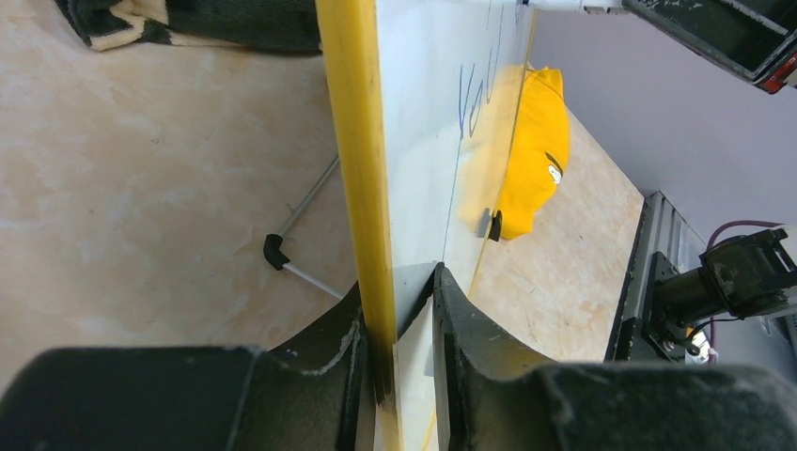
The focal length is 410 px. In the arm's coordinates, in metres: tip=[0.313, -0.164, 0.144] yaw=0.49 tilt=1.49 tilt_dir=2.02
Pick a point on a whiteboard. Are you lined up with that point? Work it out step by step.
Whiteboard: at (452, 42)
Where the gripper would land if it went straight down: (405, 278)
Error right in the picture ≈ -0.029 m (as if seen from straight overhead; perspective puts the point's pixel right of the landing spot)
Error up in the picture ≈ 0.022 m
Picture right, in the arm's axes = (cos(yaw), sin(yaw)) = (cos(0.49), sin(0.49)) = (0.882, 0.471)
Picture up, in the arm's axes = (-sin(yaw), cos(yaw)) = (-0.471, 0.882)
Move = error right × picture right + error up × picture up = -0.029 × (0.882, 0.471) + 0.022 × (-0.471, 0.882) = (-0.036, 0.006) m
Target = tip + move = (0.313, -0.164) + (-0.036, 0.006) = (0.277, -0.158) m
Length of the move = √((-0.036)² + 0.006²) = 0.036 m
Lined up (within 0.02 m)? 0.036 ≥ 0.02, so no
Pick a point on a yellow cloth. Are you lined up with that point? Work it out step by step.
Yellow cloth: at (540, 141)
Where the gripper would land if it went straight down: (405, 278)
Error right in the picture ≈ 0.244 m
Error up in the picture ≈ 0.297 m
Picture right, in the arm's axes = (cos(yaw), sin(yaw)) = (cos(0.49), sin(0.49)) = (0.882, 0.471)
Picture up, in the arm's axes = (-sin(yaw), cos(yaw)) = (-0.471, 0.882)
Move = error right × picture right + error up × picture up = 0.244 × (0.882, 0.471) + 0.297 × (-0.471, 0.882) = (0.075, 0.377) m
Target = tip + move = (0.313, -0.164) + (0.075, 0.377) = (0.388, 0.213) m
Length of the move = √(0.075² + 0.377²) = 0.384 m
Lined up (within 0.02 m)? 0.384 ≥ 0.02, so no
